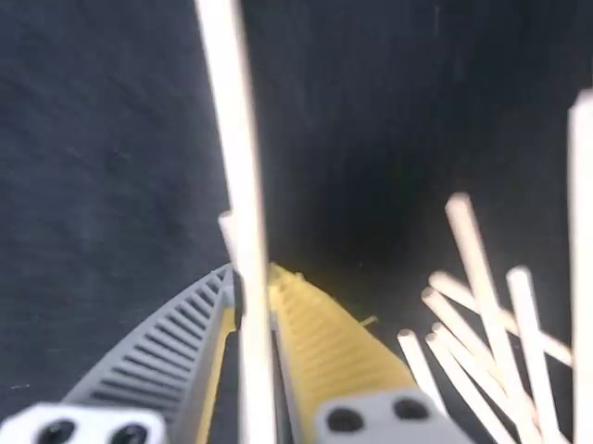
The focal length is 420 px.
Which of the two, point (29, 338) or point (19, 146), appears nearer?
point (19, 146)

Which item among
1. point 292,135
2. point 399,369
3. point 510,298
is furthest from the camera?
point 510,298

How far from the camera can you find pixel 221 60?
0.330 feet

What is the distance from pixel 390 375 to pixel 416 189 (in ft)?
0.173

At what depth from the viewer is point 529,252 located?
0.128 meters

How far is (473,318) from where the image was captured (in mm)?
138

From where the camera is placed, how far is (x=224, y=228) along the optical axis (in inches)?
4.73

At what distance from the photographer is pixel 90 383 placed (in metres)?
0.081

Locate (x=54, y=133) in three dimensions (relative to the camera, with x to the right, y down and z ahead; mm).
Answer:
(-59, -21, 107)

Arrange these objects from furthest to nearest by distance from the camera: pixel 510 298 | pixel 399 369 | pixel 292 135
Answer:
pixel 510 298, pixel 292 135, pixel 399 369

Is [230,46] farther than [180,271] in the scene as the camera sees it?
No

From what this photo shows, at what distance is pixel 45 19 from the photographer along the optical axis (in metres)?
0.095

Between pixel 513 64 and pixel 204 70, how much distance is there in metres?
0.076

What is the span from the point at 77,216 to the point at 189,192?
0.106 feet

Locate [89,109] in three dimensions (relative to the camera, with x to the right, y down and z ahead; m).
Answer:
(-0.049, -0.027, 0.105)

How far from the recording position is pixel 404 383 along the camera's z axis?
85 millimetres

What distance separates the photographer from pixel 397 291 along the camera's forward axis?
133 mm

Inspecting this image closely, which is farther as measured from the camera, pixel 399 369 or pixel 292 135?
pixel 292 135

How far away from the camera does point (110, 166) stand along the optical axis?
0.111 metres

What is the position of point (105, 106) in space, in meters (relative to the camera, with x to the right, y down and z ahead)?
(-0.045, -0.027, 0.104)

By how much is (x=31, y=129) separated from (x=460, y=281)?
5.04 inches

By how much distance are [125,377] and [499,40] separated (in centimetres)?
11.3

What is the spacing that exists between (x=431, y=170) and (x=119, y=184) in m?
0.085
